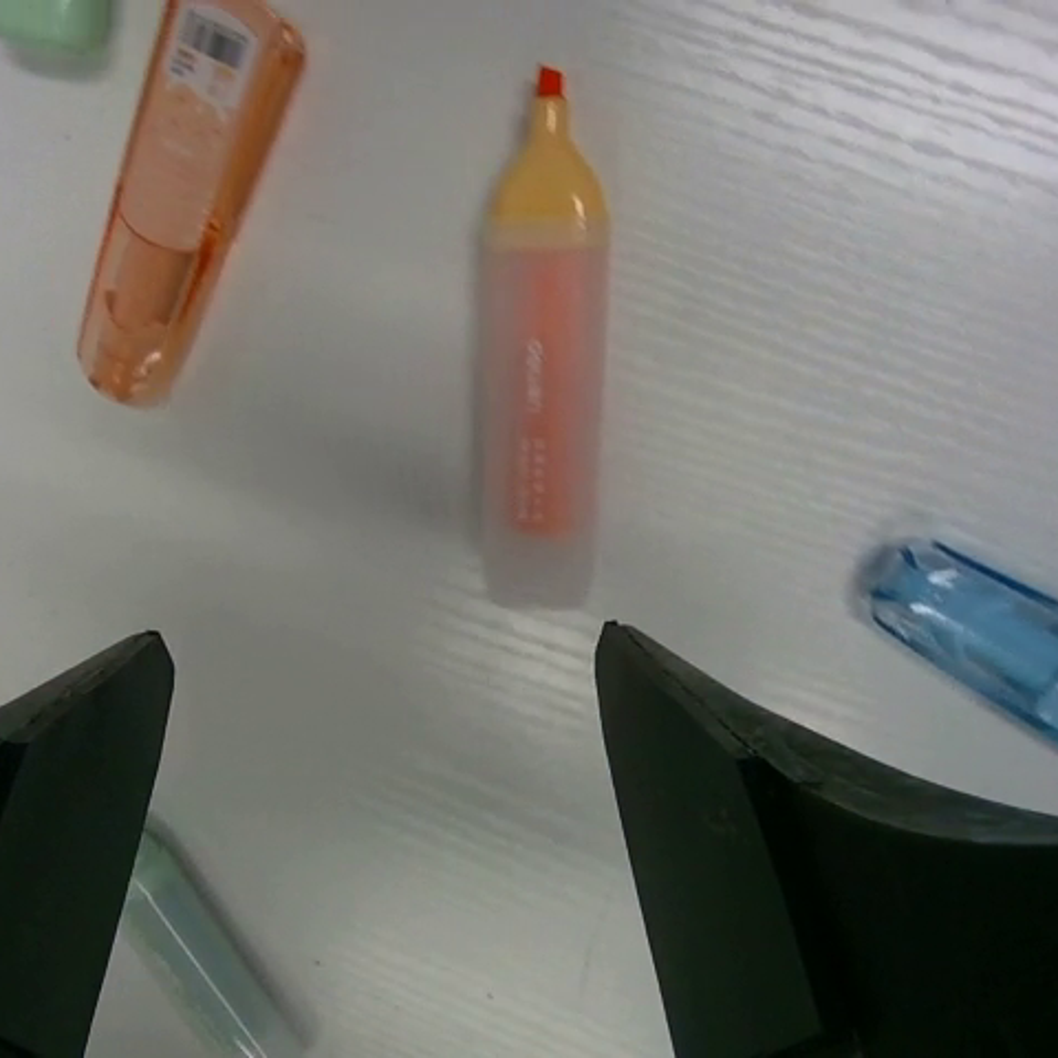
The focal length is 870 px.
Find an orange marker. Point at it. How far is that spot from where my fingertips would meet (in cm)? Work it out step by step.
Where the fingertips would meet: at (381, 648), depth ≈ 14.9 cm
Orange marker: at (547, 230), depth ≈ 16.2 cm
Ahead = object depth - fingertip depth = 16.2 - 14.9 = 1.3 cm
Right of the fingertips ≈ 3.0 cm
Down from the fingertips ≈ -7.6 cm
Total distance = √(ahead² + right² + down²) = √(1.3² + 3.0² + (-7.6)²) = 8.3 cm
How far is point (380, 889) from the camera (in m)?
0.228
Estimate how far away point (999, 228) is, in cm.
15.6
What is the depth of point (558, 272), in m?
0.164
